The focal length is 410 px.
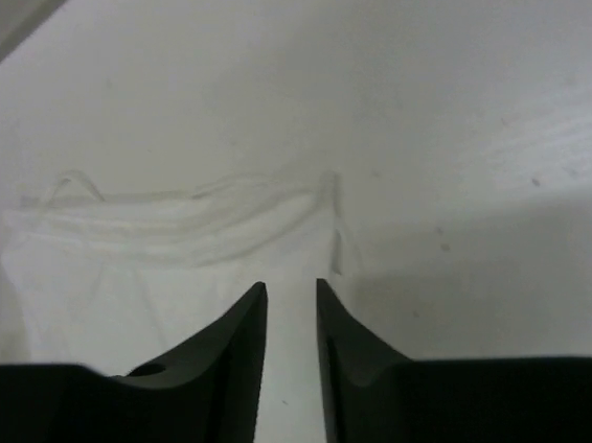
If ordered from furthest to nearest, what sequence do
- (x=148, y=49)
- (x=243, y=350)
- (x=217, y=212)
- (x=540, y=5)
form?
1. (x=148, y=49)
2. (x=217, y=212)
3. (x=540, y=5)
4. (x=243, y=350)

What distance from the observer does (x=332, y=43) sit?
0.22 meters

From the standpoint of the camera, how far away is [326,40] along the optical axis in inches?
8.62

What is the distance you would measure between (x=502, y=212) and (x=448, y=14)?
9.3cm

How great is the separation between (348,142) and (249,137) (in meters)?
0.07

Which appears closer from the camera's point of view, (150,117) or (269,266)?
(269,266)

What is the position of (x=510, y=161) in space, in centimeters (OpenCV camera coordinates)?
(9.2, -2.6, 17.4)

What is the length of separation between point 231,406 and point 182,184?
220 millimetres

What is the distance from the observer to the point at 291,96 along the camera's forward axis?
9.13 inches

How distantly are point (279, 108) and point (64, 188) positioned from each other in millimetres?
231

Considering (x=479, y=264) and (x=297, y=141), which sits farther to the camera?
(x=297, y=141)

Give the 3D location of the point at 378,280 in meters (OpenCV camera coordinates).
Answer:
(0.042, 0.030, 0.209)

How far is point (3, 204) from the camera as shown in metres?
0.42

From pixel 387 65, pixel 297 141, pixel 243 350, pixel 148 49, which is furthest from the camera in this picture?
pixel 148 49

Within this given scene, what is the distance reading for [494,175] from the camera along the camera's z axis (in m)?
0.18

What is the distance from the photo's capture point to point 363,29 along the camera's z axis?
0.681 ft

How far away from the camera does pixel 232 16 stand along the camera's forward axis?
25.2 cm

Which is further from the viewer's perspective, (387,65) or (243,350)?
(387,65)

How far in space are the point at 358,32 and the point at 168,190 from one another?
0.529 ft

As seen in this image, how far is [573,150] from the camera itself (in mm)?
162

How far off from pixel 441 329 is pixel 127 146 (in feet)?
0.83

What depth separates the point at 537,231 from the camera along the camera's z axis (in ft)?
0.56

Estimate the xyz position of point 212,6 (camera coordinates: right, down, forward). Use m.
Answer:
(-0.052, -0.133, 0.259)
